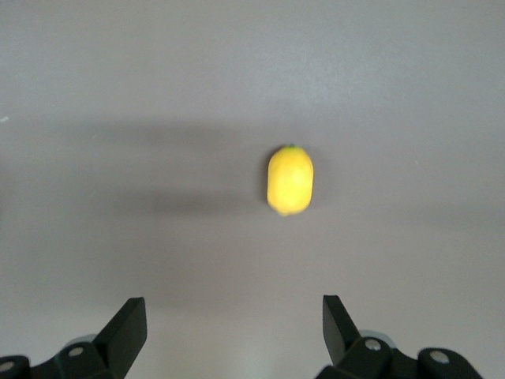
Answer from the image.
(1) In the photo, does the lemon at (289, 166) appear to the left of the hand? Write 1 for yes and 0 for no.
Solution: 0
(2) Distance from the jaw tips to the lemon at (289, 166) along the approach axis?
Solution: 8.2 inches or so.
